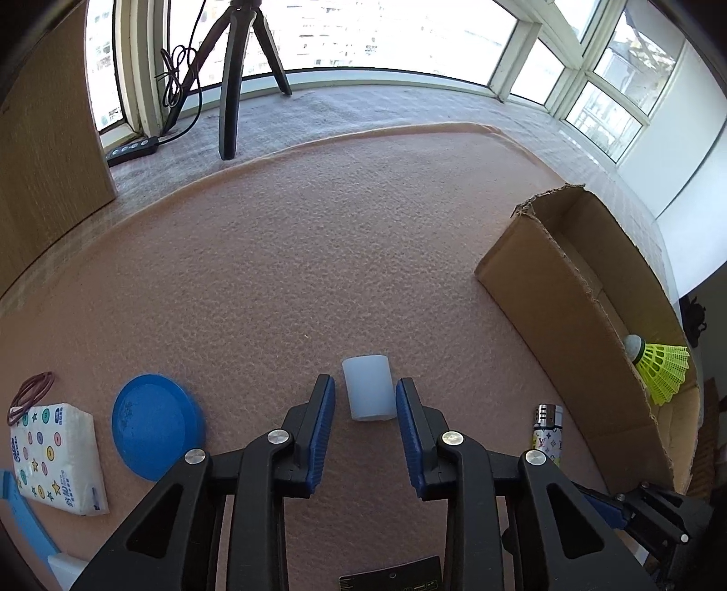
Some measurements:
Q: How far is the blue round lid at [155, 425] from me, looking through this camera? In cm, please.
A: 8.8 cm
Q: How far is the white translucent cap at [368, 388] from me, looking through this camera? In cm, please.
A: 12.1 cm
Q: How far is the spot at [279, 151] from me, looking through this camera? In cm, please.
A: 20.7 cm
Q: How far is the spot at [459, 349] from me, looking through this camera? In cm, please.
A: 15.2 cm
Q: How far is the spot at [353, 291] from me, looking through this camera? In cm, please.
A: 15.6 cm
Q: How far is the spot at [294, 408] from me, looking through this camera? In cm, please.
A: 9.4 cm
